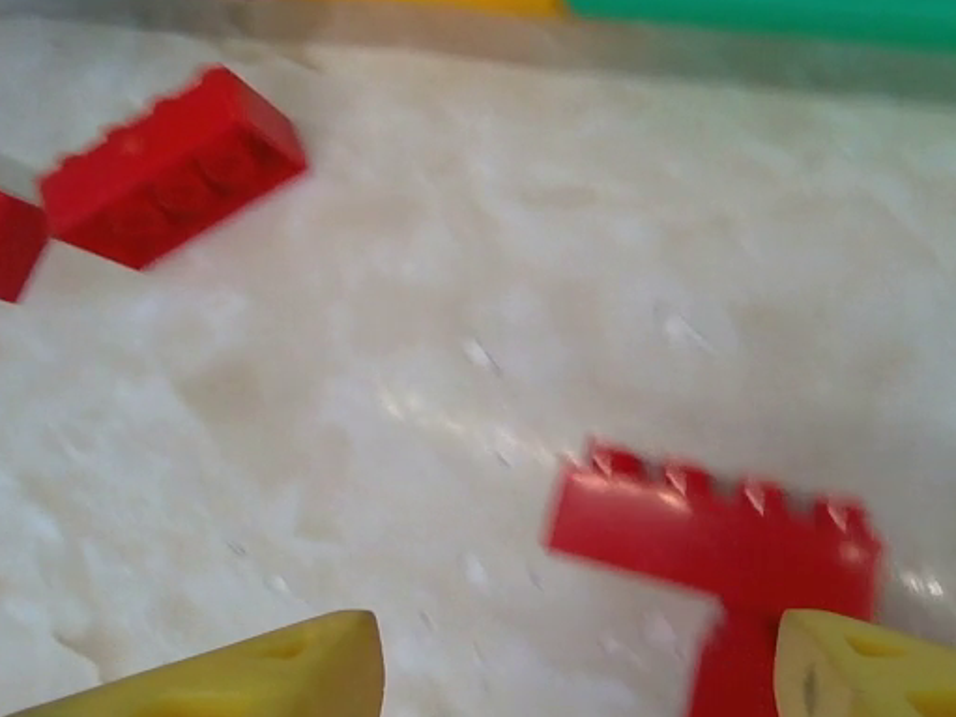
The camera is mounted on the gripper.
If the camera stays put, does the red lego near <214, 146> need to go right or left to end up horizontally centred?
Right
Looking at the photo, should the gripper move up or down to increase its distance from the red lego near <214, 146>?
Down
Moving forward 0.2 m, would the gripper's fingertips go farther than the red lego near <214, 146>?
Yes
